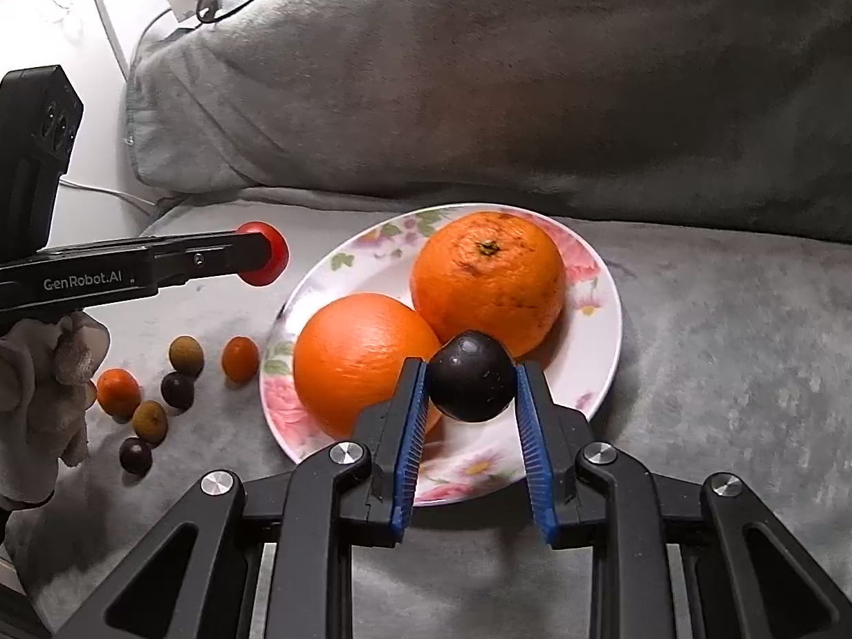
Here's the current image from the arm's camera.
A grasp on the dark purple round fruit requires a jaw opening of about 2.6cm.
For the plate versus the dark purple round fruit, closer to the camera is the dark purple round fruit.
